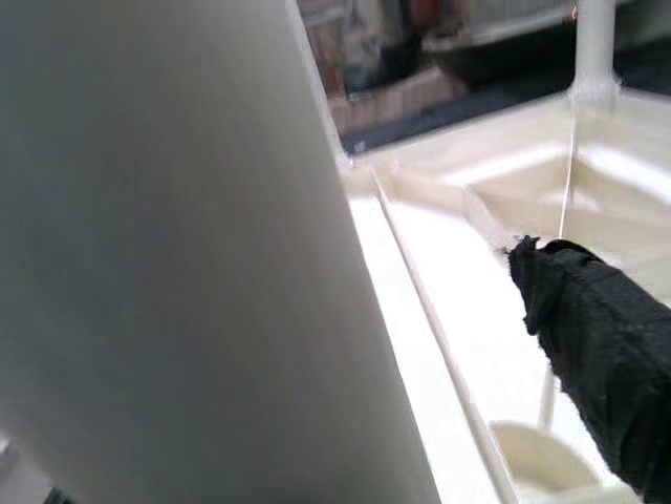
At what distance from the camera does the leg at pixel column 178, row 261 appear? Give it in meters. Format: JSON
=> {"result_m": 0.047}
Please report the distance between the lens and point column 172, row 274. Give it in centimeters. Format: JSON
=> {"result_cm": 5.2}
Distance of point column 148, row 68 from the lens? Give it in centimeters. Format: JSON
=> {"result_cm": 4.9}
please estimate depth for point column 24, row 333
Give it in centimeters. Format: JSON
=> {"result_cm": 5.2}
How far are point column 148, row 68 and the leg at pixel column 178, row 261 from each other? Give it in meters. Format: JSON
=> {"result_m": 0.022}
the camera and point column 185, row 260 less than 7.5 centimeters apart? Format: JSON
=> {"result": true}
